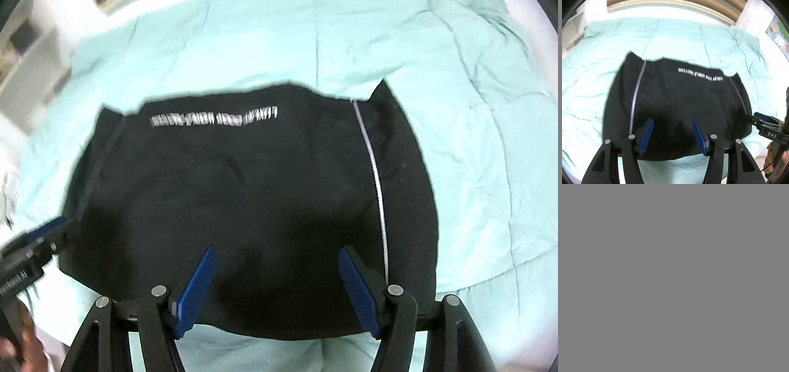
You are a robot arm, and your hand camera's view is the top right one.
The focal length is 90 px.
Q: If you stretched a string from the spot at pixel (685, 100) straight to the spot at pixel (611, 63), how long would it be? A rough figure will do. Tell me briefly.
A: roughly 377 millimetres
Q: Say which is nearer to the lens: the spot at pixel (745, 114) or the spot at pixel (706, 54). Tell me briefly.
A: The spot at pixel (745, 114) is nearer the lens.
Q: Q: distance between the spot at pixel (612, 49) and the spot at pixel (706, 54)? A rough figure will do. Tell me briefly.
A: 574 millimetres
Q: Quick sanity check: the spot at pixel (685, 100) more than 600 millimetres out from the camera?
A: no
